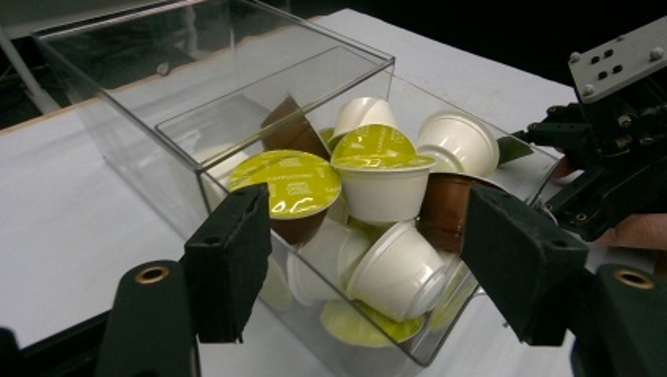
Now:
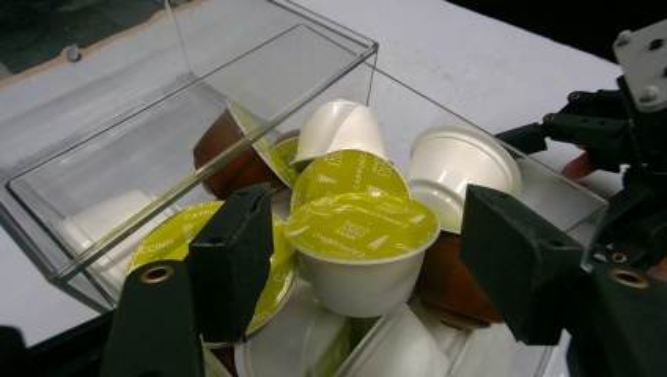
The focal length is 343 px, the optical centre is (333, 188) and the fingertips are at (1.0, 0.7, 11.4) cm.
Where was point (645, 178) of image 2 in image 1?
[600, 160]
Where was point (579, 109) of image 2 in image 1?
[556, 119]
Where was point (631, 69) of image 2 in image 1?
[579, 77]
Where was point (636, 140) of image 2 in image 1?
[594, 134]
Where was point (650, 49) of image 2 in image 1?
[591, 63]
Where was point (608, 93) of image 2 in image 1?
[575, 105]
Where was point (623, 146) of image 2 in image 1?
[587, 142]
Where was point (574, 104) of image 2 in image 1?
[552, 116]
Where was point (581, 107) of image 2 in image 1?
[557, 118]
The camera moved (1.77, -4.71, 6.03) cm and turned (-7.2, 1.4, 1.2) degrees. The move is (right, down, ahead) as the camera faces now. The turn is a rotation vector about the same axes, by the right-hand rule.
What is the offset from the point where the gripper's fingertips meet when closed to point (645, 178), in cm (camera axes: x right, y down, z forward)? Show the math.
In image 1: (600, 160)
Lens distortion: small
Without the rotation = (600, 160) rotated by (7.2, -1.4, -1.2) degrees = (591, 111)
Disparity in y = 111 - 178 = -67 px
Pixels from centre = 111 - 188 = -77 px
Depth = (focal length · move down - pixels from centre · move ahead) / disparity = (343 · (-4.71) - (-77) · 6.03) / (-67) = (-1615.53 - (-464.31)) / (-67) = -1151.22 / (-67) = 17.2 cm
Right of the camera ≈ 15.8 cm
Down from the camera ≈ -0.5 cm
From the fingertips = (right, down, depth) - fingertips = (15.8, -0.5, 17.2) - (1.0, 0.7, 11.4) = (14.8, -1.2, 5.8) cm
Would closing now pinch that exact spot? no
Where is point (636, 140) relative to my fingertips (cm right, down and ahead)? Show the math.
In image 1: (594, 134)
Lens distortion: small
Without the rotation = (594, 134) rotated by (7.2, -1.4, -1.2) degrees = (587, 85)
Disparity in y = 85 - 140 = -55 px
Pixels from centre = 85 - 188 = -103 px
Depth = (focal length · move down - pixels from centre · move ahead) / disparity = (343 · (-4.71) - (-103) · 6.03) / (-55) = (-1615.53 - (-621.09)) / (-55) = -994.44 / (-55) = 18.1 cm
Right of the camera ≈ 16.2 cm
Down from the camera ≈ -2.6 cm
From the fingertips = (right, down, depth) - fingertips = (16.2, -2.6, 18.1) - (1.0, 0.7, 11.4) = (15.2, -3.3, 6.7) cm
Would closing now pinch that exact spot? no
